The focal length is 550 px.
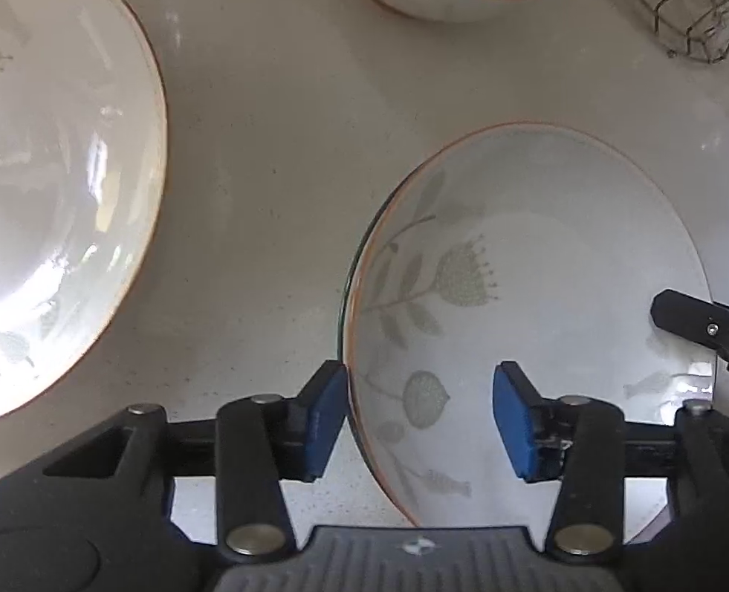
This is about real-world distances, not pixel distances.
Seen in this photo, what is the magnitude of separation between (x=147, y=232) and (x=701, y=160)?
13.04 inches

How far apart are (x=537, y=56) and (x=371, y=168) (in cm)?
12.5

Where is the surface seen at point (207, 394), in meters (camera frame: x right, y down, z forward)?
(-0.059, 0.037, 0.201)

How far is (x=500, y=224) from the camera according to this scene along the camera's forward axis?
0.787 ft

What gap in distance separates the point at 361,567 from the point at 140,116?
0.541 feet

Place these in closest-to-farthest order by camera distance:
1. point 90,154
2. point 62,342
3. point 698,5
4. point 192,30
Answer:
point 62,342
point 90,154
point 192,30
point 698,5

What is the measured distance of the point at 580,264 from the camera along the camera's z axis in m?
0.252

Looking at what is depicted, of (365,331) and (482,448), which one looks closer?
(365,331)

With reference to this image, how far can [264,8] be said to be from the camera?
0.226 m

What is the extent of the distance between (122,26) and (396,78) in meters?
0.127

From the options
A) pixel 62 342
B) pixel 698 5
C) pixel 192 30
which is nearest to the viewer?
pixel 62 342

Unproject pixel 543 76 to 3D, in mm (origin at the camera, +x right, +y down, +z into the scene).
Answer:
(95, -118, 272)

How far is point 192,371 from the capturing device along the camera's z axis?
0.200 meters

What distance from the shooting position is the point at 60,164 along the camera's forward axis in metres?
0.190

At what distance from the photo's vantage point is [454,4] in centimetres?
19.5

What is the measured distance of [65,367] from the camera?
15.4 centimetres

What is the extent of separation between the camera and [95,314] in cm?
16.2

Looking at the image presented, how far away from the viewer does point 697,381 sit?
0.238m

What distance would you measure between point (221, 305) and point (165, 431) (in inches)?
4.53

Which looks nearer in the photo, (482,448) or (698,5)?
(482,448)

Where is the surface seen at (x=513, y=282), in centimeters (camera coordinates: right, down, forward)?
(6.5, -0.6, 24.0)

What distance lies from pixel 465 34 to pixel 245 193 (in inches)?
5.61

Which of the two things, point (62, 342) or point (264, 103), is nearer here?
point (62, 342)
